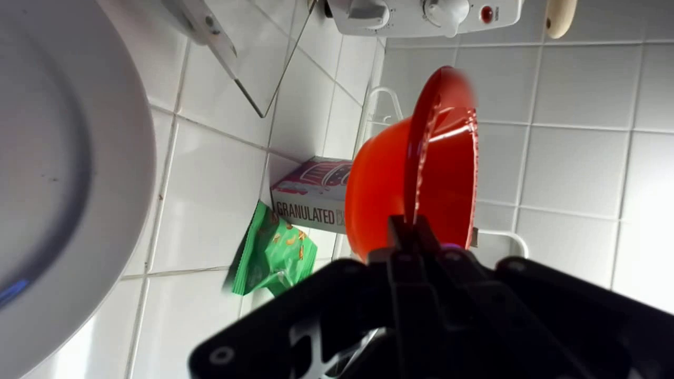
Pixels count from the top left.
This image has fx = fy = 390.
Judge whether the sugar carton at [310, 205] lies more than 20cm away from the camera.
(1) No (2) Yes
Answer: (2)
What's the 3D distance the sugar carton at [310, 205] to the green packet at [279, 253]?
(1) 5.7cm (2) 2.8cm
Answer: (1)
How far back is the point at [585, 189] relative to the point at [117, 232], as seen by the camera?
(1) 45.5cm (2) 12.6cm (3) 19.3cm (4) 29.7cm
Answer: (4)
